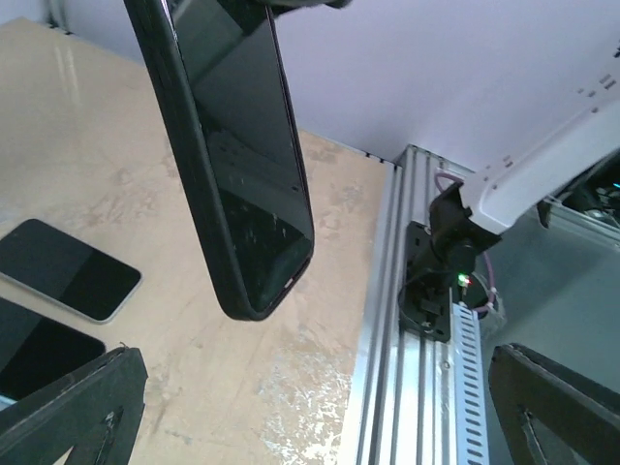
### Estimate the straight-line distance from the gripper tips to the black phone case at pixel (151,24).
99 mm

